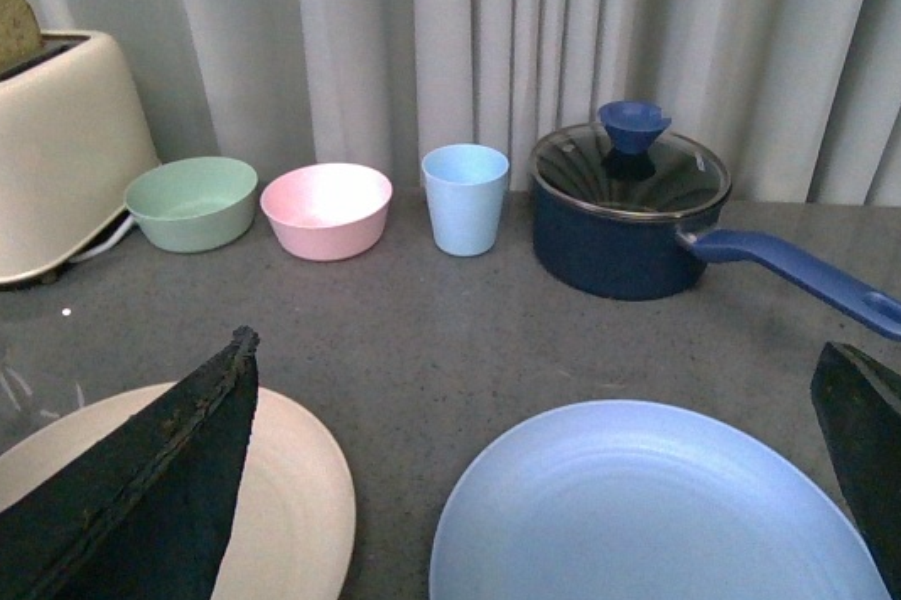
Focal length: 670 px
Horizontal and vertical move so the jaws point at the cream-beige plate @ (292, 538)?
left: 106 mm, down: 262 mm
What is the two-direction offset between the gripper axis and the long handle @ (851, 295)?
right: 225 mm, down: 184 mm
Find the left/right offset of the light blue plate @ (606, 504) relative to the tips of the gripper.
right: 67 mm
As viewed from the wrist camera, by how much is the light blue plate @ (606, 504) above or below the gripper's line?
down: 267 mm
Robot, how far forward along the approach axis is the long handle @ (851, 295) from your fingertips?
approx. 257 mm
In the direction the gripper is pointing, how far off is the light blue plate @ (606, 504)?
approx. 171 mm
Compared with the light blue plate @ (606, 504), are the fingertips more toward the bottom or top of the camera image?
top
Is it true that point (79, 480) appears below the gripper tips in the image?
yes
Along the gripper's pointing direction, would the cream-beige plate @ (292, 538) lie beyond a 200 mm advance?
no
